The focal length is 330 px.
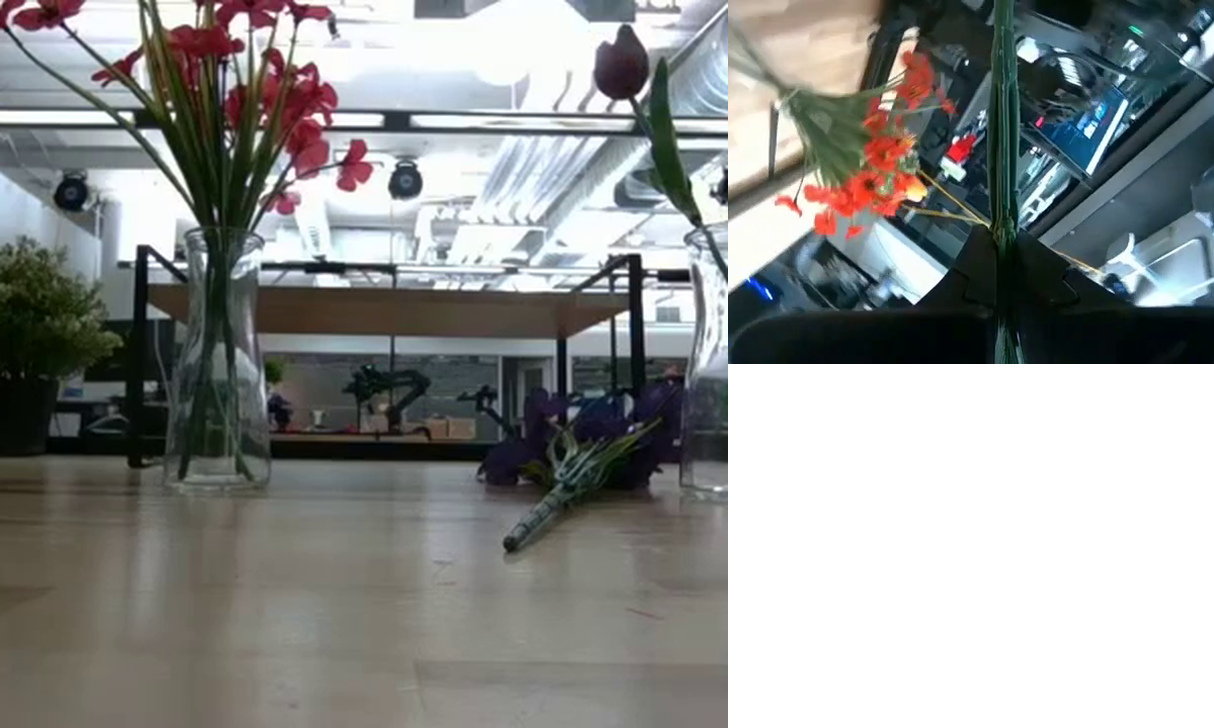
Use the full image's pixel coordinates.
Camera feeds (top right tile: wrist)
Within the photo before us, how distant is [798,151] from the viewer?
2.392 ft

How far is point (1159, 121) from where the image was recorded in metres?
3.071

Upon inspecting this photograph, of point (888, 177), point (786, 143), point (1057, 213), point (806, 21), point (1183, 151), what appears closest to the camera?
point (888, 177)

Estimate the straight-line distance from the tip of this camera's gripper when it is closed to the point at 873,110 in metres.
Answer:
0.281

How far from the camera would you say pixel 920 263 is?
437.4cm

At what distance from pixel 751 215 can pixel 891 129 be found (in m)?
0.254

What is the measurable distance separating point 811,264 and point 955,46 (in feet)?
12.976

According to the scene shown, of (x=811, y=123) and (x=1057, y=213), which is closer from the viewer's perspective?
(x=811, y=123)

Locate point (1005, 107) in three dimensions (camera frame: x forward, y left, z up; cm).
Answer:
(10.5, -1.1, 2.4)

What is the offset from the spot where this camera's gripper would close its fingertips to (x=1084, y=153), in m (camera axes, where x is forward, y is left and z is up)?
(1.150, -0.424, 0.130)

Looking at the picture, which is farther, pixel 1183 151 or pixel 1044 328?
pixel 1183 151

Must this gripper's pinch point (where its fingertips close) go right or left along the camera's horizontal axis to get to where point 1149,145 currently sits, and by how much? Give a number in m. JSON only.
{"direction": "right", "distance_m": 1.739}

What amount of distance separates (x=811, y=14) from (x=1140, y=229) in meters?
3.773

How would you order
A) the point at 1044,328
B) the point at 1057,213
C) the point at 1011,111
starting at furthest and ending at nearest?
1. the point at 1057,213
2. the point at 1011,111
3. the point at 1044,328

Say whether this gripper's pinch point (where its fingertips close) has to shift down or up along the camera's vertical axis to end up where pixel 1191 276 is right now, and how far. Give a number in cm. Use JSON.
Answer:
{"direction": "down", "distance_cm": 80.4}

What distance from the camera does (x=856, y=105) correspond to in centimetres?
35.6

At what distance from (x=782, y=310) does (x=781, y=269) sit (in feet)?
2.187

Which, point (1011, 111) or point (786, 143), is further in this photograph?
point (786, 143)

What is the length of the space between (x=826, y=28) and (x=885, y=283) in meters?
3.846

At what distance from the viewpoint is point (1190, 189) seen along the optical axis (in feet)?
10.464

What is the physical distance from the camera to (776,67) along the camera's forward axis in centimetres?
50.9

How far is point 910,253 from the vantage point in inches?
172.26

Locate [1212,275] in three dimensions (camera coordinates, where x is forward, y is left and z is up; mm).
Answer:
(2611, -1963, -762)

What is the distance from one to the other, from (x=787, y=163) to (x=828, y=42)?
0.295 metres

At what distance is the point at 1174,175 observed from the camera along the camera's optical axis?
3.205 metres

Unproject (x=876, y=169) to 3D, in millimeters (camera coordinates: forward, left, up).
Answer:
(338, 97, 13)

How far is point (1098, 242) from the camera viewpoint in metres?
3.821
